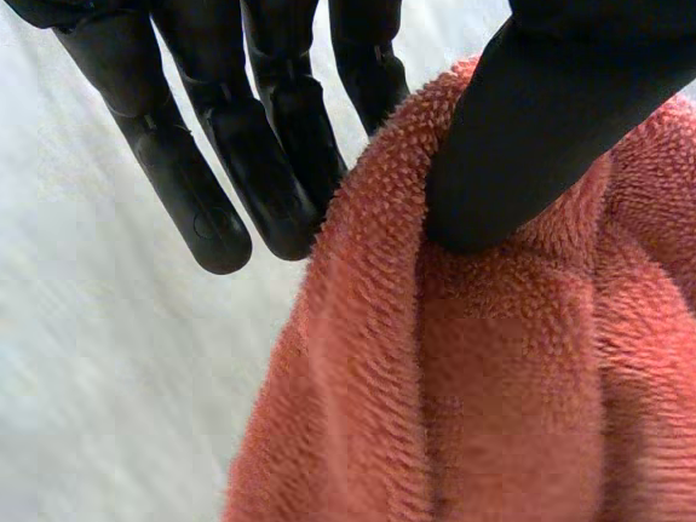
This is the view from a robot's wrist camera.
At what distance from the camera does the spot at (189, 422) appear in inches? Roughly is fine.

22 in

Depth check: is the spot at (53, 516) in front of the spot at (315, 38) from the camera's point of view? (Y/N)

Y

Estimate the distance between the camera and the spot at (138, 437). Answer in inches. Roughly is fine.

21 in

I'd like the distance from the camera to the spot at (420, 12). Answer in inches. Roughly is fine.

34 in

